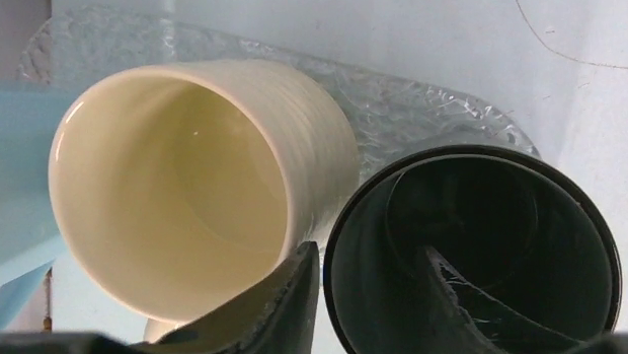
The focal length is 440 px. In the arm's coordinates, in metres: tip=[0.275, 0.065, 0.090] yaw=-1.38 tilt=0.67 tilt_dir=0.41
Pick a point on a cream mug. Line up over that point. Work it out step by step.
Cream mug: pixel (182, 173)
Where the gripper would land: (391, 211)
Offset right in the image ~ -0.108 m
Offset up in the image ~ 0.017 m
Image right, in the arm's axes = (cos(yaw), sin(yaw)) = (cos(-1.38), sin(-1.38)) = (0.190, -0.982)
Image up, in the arm's axes = (-sin(yaw), cos(yaw)) = (0.982, 0.190)
Move = offset right * image right + offset up * image up = -0.108 * (0.190, -0.982) + 0.017 * (0.982, 0.190) = (-0.004, 0.109) m
Target = tip + move = (0.275, 0.065) + (-0.004, 0.109) = (0.271, 0.174) m
Distance to move = sqrt((-0.004)**2 + 0.109**2) = 0.109 m
Lined up to begin with (within 0.02 m)? 0.109 >= 0.02, so no
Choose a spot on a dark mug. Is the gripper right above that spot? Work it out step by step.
Dark mug: pixel (487, 251)
Where the gripper would land: (391, 211)
Offset right in the image ~ 0.047 m
Offset up in the image ~ -0.018 m
Image right, in the arm's axes = (cos(yaw), sin(yaw)) = (cos(-1.38), sin(-1.38)) = (0.190, -0.982)
Image up, in the arm's axes = (-sin(yaw), cos(yaw)) = (0.982, 0.190)
Move = offset right * image right + offset up * image up = 0.047 * (0.190, -0.982) + (-0.018) * (0.982, 0.190) = (-0.009, -0.050) m
Target = tip + move = (0.275, 0.065) + (-0.009, -0.050) = (0.266, 0.015) m
Distance to move = sqrt((-0.009)**2 + (-0.050)**2) = 0.051 m
Lined up (within 0.02 m)? 0.051 >= 0.02, so no
